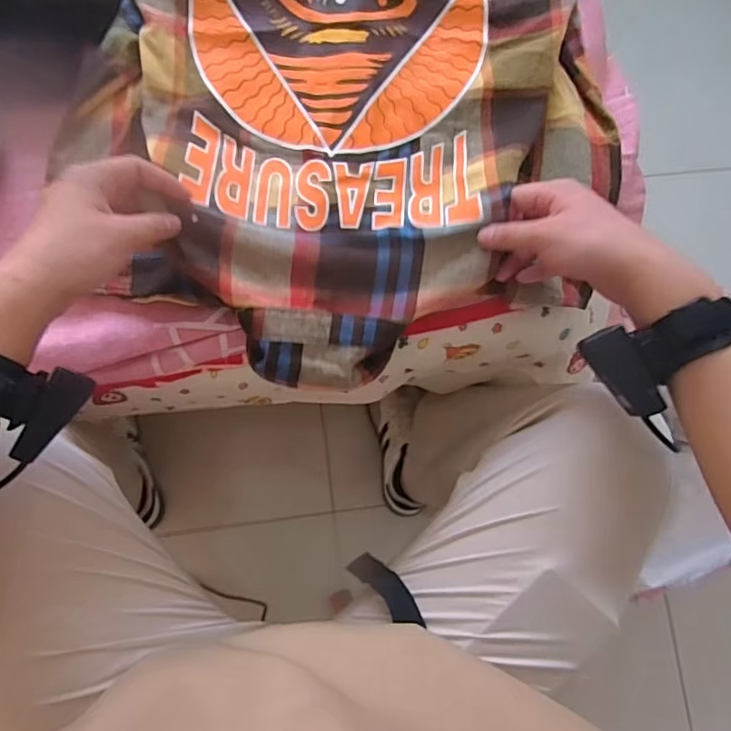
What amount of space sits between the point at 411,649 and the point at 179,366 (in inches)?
12.26

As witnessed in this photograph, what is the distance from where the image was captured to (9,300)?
32.5 cm

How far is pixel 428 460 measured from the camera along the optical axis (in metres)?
0.809

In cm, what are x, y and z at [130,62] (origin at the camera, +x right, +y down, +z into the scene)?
(-23.2, -29.9, 51.0)

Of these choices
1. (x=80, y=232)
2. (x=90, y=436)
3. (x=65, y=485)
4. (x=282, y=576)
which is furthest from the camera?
(x=282, y=576)

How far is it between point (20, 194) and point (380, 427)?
0.640m

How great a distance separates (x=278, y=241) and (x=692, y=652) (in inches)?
43.42

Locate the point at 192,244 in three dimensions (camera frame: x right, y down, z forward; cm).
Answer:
(-14.6, -10.1, 43.6)

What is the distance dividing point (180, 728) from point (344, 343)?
0.295 meters

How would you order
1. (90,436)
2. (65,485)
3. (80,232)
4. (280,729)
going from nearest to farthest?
(280,729)
(80,232)
(65,485)
(90,436)

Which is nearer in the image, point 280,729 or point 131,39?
point 280,729

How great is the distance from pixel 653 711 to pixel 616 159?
1.053m

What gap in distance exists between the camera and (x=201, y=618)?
0.502m

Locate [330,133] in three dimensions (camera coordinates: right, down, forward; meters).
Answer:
(-0.034, -0.221, 0.506)

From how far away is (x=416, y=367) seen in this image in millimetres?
584

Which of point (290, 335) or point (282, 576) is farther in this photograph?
point (282, 576)

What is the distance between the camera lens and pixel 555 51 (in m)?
0.532

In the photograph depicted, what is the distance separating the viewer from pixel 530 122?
515mm

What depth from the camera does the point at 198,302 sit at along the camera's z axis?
48.2 cm

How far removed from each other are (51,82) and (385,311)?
1.283ft

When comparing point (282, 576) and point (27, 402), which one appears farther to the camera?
point (282, 576)

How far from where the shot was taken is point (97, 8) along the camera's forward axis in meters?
0.499

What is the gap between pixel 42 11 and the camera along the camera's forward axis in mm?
469
